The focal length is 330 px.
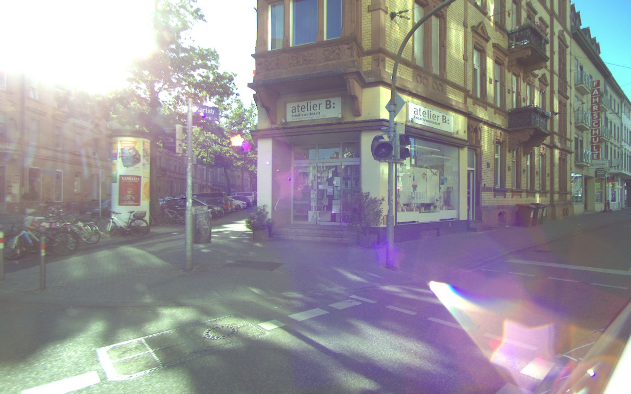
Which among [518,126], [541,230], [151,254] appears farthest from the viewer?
[518,126]

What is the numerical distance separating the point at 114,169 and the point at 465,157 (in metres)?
14.0

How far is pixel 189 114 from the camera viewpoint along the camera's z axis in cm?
688

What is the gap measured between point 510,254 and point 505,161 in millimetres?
8207

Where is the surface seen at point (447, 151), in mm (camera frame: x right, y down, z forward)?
(5335, -1565, 12739)

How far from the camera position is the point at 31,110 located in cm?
2670

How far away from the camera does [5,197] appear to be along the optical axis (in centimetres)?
2481

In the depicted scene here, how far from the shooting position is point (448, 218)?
1220 cm

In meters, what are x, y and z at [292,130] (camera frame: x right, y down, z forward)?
(-0.59, -1.88, 10.11)

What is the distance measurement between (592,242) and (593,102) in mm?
23602

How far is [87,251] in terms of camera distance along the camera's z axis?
902cm

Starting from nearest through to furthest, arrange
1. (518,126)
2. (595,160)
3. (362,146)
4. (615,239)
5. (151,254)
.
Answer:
1. (151,254)
2. (362,146)
3. (615,239)
4. (518,126)
5. (595,160)

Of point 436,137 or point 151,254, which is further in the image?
point 436,137

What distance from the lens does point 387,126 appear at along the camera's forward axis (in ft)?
23.9

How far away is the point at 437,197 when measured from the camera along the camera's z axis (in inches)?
472

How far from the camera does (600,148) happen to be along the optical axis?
27.0 meters

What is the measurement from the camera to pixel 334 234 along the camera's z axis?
9755 millimetres

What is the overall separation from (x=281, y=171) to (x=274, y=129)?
4.76 feet

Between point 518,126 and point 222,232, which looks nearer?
point 222,232

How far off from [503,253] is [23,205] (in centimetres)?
3246

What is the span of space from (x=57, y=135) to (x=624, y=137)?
60622 mm

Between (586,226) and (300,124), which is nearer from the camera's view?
(300,124)

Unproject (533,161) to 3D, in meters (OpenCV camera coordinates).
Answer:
(12.75, -1.78, 18.70)
